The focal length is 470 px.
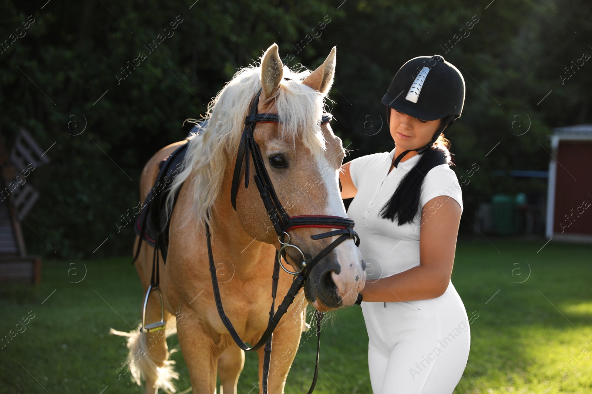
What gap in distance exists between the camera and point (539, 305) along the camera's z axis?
7.21 meters

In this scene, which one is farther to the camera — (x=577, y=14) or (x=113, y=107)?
(x=577, y=14)

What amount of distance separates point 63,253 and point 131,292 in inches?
112

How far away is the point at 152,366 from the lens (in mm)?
3279

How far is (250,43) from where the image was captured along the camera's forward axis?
9375 mm

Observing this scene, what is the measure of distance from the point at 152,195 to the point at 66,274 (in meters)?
7.38

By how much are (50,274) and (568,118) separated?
22.5 m

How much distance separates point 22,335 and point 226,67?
5.40 meters

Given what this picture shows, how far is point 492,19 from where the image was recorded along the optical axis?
15.9m

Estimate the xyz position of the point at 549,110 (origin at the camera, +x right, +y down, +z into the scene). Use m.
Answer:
(11.17, -3.80, 20.69)

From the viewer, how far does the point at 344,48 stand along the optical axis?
1408 cm

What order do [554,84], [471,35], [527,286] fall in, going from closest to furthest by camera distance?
[527,286] → [471,35] → [554,84]

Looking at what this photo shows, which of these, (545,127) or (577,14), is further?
(577,14)

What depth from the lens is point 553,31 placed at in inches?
854

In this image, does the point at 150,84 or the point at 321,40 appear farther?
the point at 321,40

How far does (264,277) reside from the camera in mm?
2242

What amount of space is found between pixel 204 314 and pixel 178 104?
27.1ft

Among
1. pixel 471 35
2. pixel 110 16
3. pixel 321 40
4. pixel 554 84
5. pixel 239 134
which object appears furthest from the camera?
pixel 554 84

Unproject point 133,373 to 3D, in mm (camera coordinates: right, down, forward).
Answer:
(-1171, 1280, 3387)

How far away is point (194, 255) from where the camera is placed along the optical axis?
2.24 m

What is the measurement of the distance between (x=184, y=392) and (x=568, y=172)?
1599cm

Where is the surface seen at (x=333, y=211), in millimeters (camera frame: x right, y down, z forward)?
(131, 50, 1632)

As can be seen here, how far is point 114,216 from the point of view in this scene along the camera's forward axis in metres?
11.3
